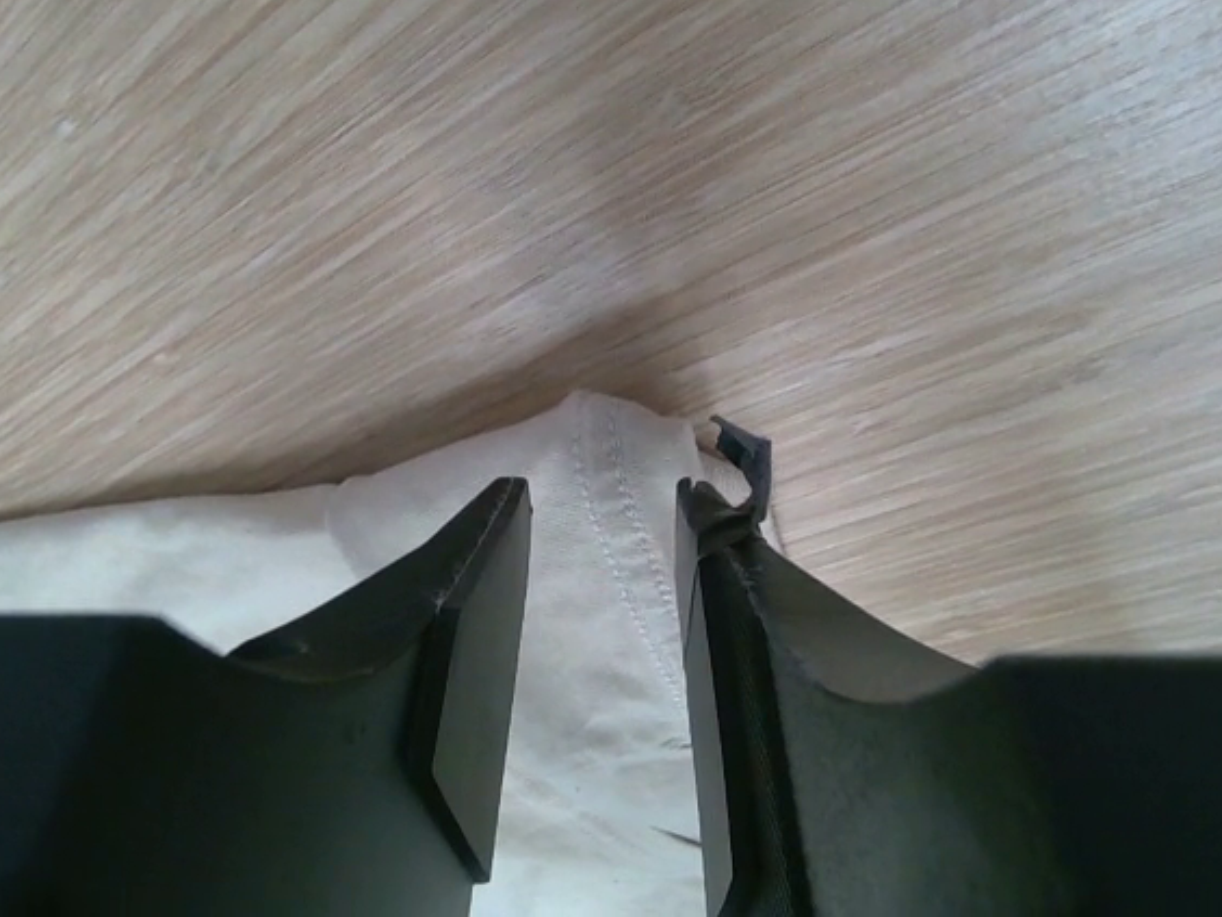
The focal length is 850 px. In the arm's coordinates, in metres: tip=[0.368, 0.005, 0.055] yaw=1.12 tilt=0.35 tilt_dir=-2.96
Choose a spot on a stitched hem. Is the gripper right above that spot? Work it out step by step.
Stitched hem: pixel (622, 527)
Going straight down, the gripper lands at: (620, 435)
Error right in the image: about 0.002 m
Error up in the image: about -0.020 m
Image right, in the arm's axes = (cos(yaw), sin(yaw)) = (cos(1.12), sin(1.12)) = (0.436, 0.900)
Image up, in the arm's axes = (-sin(yaw), cos(yaw)) = (-0.900, 0.436)
Move = error right * image right + error up * image up = 0.002 * (0.436, 0.900) + (-0.020) * (-0.900, 0.436) = (0.019, -0.007) m
New position = tip + move = (0.368, 0.005) + (0.019, -0.007) = (0.387, -0.002) m
Distance to move = sqrt(0.019^2 + (-0.007)^2) = 0.02025 m
Lined up (within 0.02 m)? 0.02025 >= 0.02, so no
